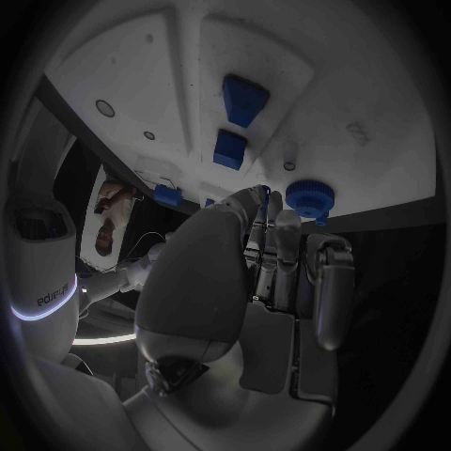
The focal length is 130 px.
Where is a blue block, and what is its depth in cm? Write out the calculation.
Location: (229, 150)
Edges: (216, 146), (244, 153)
Apparent span = √((244 − 216)² + (153 − 146)²) = 29 px
True span ≈ 2.0 cm
Depth = focal length × true span / apparent span = 130 × 2.0 / 29 = 9.0 cm
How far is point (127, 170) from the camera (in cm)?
25.3
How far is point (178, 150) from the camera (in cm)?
11.9
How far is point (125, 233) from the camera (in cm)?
137.5
